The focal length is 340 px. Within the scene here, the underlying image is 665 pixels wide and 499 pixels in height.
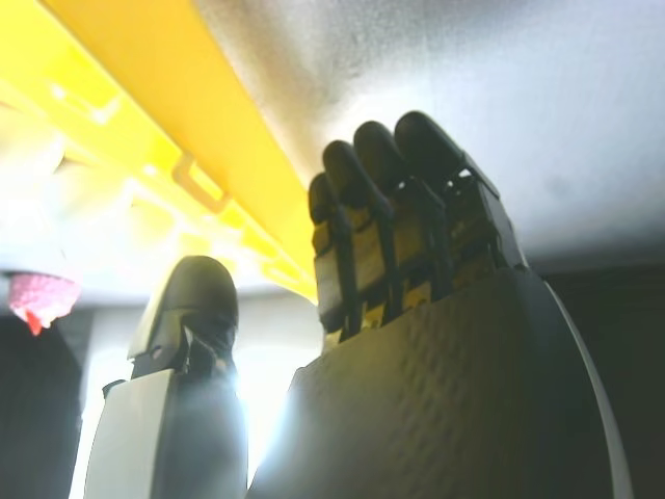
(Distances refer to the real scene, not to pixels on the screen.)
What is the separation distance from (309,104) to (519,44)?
0.299 feet

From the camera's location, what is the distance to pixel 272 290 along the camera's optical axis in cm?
45.2

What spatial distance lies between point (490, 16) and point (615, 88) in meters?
0.077

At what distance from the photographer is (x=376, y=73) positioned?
14.4 cm

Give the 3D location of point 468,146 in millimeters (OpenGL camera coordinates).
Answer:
(64, 63, -187)

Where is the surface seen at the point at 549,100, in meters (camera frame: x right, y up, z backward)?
(0.093, 0.075, -0.158)

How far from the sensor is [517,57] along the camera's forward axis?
0.137m

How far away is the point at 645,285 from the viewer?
1.219ft

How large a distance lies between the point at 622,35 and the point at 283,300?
1.376 ft

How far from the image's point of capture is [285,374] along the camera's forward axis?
1.451 ft

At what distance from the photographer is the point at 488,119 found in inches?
6.66

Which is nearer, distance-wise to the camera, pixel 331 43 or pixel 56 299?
pixel 331 43

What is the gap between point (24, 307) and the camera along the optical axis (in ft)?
1.200

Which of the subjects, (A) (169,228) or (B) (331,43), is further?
(A) (169,228)

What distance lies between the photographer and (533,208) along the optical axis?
251 millimetres

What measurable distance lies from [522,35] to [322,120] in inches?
3.58

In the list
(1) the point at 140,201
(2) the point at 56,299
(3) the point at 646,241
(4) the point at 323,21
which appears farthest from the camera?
(2) the point at 56,299

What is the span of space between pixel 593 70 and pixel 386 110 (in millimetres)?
90

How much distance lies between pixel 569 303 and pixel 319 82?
38.8 cm

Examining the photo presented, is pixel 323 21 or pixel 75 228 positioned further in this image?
pixel 75 228

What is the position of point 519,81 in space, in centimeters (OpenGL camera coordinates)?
(7.4, 7.9, -14.8)

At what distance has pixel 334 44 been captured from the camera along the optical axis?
132 millimetres

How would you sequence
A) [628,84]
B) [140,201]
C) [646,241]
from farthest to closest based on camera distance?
[646,241] > [140,201] > [628,84]
